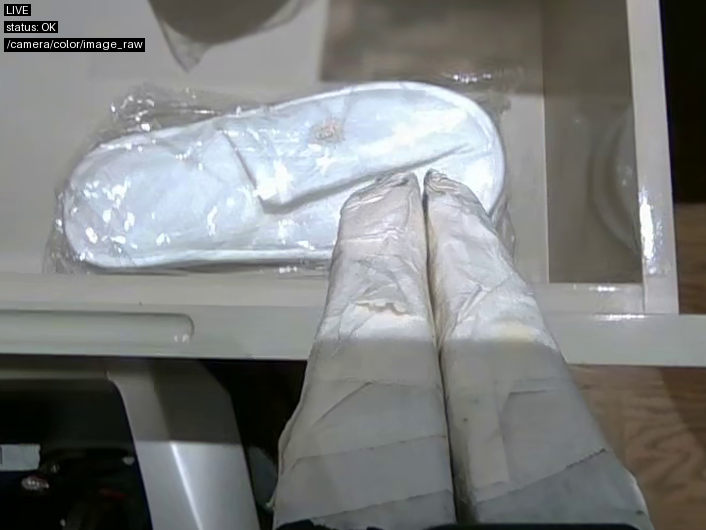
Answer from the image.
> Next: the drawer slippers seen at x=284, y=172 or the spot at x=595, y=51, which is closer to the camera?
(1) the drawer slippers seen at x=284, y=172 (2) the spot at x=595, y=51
(2) the spot at x=595, y=51
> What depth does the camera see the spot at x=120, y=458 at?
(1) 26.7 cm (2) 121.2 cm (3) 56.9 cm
(3) 56.9 cm
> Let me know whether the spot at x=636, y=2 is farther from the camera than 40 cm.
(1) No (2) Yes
(1) No
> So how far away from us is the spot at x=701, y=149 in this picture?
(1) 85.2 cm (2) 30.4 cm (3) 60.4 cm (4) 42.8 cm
(1) 85.2 cm
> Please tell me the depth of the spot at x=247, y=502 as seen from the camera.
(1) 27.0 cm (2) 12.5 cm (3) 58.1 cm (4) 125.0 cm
(3) 58.1 cm
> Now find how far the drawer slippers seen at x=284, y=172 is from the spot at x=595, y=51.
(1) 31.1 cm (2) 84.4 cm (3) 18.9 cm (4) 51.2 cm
(3) 18.9 cm
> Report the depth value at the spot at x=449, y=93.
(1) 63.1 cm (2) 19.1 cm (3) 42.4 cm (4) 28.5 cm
(3) 42.4 cm
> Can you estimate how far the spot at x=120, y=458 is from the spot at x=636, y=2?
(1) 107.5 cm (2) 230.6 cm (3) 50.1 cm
(3) 50.1 cm
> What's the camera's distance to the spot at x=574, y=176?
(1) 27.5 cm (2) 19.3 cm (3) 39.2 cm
(3) 39.2 cm
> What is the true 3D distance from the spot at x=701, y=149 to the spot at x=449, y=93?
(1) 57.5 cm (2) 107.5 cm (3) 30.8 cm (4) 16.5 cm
(1) 57.5 cm
